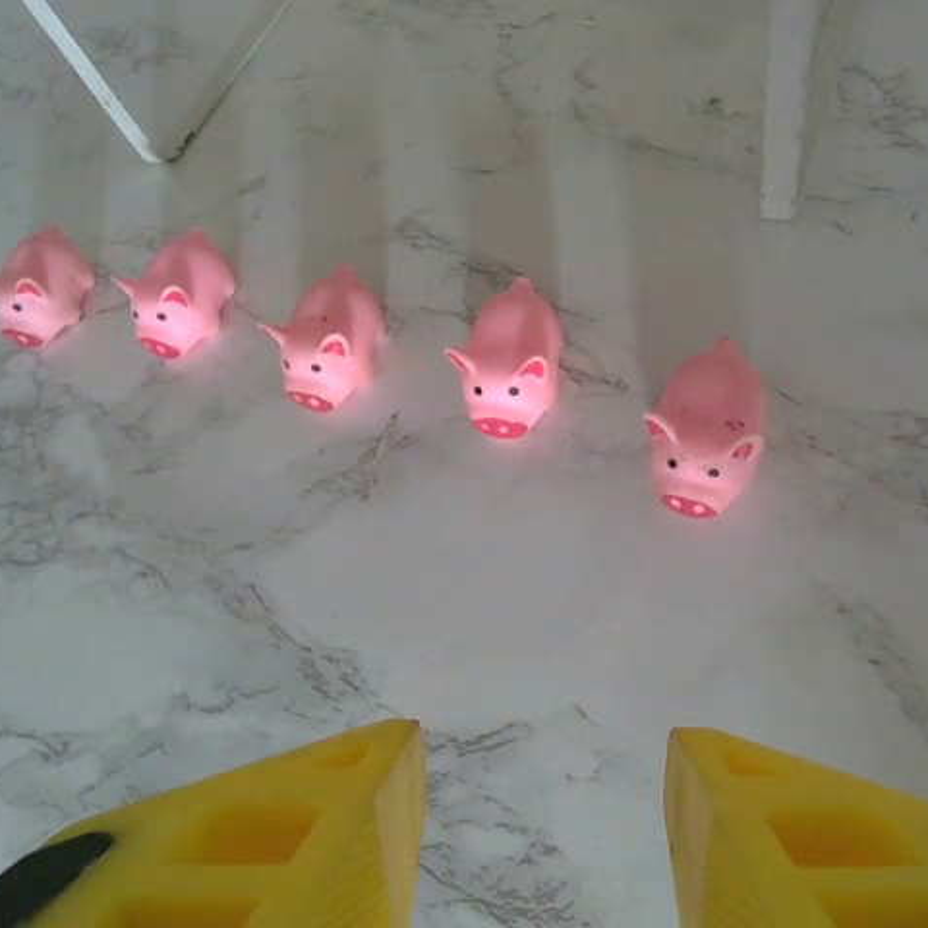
With fingertips that can travel 60mm in a straight line, would the gripper manage to reach the pink toy at pixel (708, 420)? no
Straight-line distance from the fingertips of the gripper to the pink pig at pixel (37, 290): at most 100mm? no
